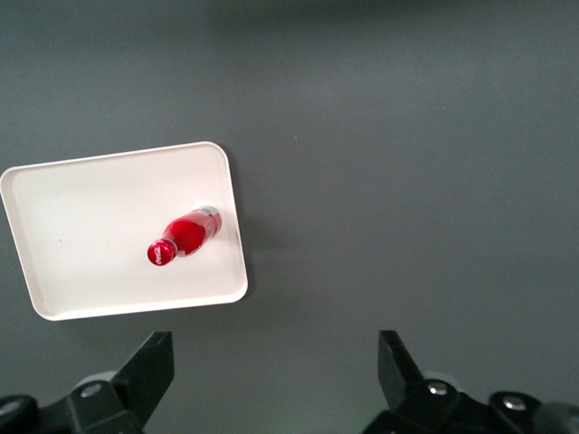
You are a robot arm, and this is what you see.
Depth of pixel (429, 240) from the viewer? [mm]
572 mm
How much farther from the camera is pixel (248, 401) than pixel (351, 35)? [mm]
115 mm
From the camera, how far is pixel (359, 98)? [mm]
533 mm
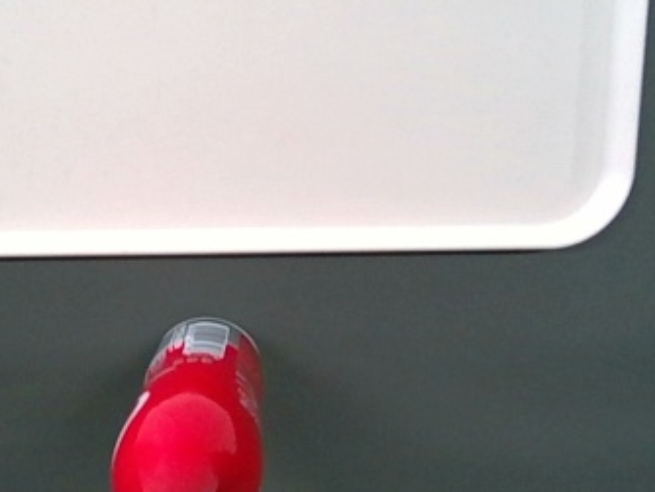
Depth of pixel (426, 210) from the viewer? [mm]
356 mm
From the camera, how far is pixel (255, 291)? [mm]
353 mm
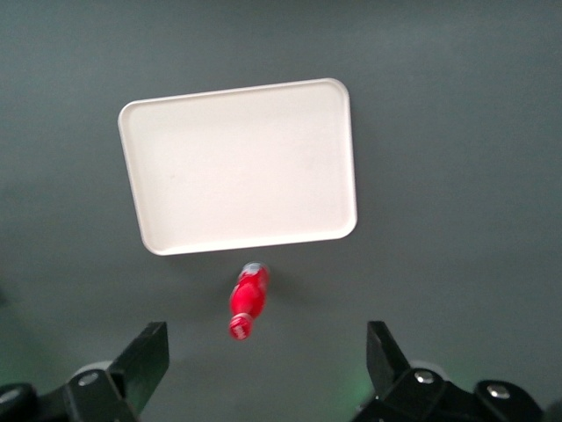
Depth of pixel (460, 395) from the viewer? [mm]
95 mm
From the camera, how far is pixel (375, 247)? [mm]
614 mm
